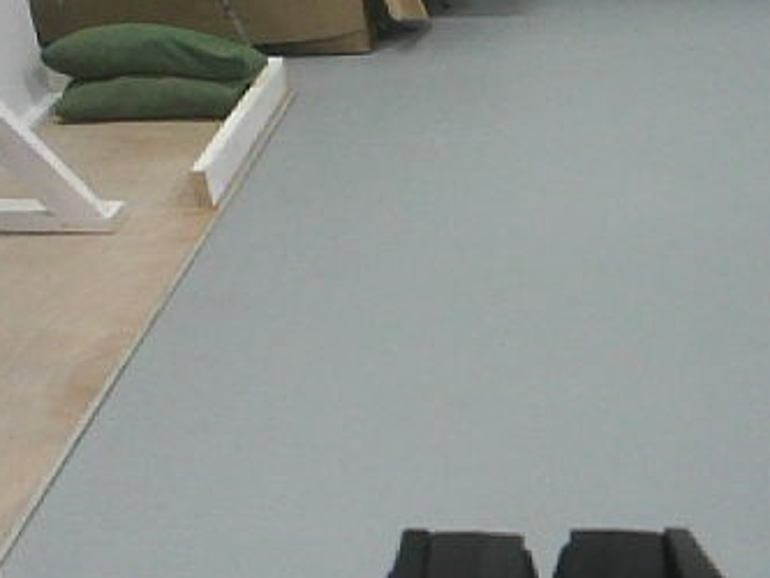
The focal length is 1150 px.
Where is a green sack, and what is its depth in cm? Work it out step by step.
Location: (116, 47)
Endpoints: (42, 50), (262, 54)
Span in pixels = sqrt((262 - 42)^2 + (54 - 50)^2) = 220 px
True span ≈ 48.5 cm
Distance from the camera = focal length * true span / span in pixels = 1150 * 48.5 / 220 = 253.5 cm
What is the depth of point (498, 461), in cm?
159.0
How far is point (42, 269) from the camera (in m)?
2.062
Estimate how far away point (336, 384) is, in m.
1.755
